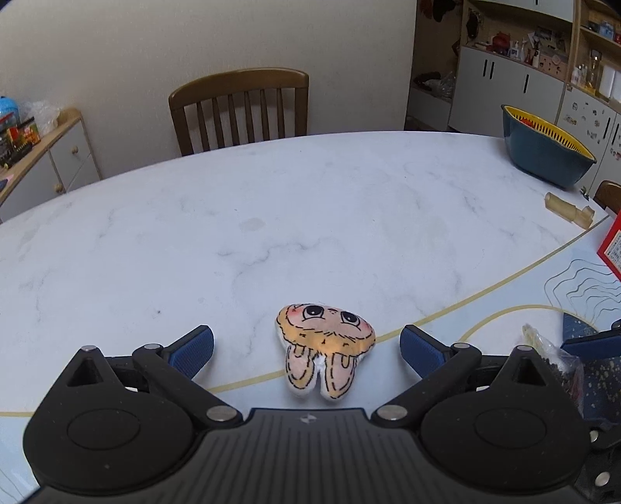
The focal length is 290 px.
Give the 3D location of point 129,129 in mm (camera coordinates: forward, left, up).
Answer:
(778, 604, 436)

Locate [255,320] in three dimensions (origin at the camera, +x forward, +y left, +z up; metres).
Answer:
(0.174, 0.031, -0.038)

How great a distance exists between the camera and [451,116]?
212.6cm

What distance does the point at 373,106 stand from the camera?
1.071 m

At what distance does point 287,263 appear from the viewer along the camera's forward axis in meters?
0.208

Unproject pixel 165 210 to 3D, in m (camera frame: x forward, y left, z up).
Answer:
(0.257, 0.138, 0.047)

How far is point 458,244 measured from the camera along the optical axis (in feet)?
0.735

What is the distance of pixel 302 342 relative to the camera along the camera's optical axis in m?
0.131

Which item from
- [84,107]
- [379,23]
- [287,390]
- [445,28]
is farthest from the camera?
[445,28]

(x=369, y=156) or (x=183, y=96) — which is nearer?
(x=369, y=156)

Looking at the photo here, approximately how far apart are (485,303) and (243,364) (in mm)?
168

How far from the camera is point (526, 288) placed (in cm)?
18.7

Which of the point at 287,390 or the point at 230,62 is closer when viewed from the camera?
the point at 287,390

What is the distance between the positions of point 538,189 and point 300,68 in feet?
2.868

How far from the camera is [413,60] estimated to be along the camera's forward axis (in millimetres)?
2286

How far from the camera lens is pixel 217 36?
0.693m

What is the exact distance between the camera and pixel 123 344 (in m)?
0.156

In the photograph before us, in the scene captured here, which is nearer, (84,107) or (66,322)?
(66,322)

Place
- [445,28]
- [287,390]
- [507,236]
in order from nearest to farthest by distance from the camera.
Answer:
[287,390] < [507,236] < [445,28]

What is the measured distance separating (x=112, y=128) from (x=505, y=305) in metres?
1.093

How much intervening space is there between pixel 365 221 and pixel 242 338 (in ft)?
0.465

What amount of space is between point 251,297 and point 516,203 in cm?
31.5

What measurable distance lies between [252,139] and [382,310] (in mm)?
896
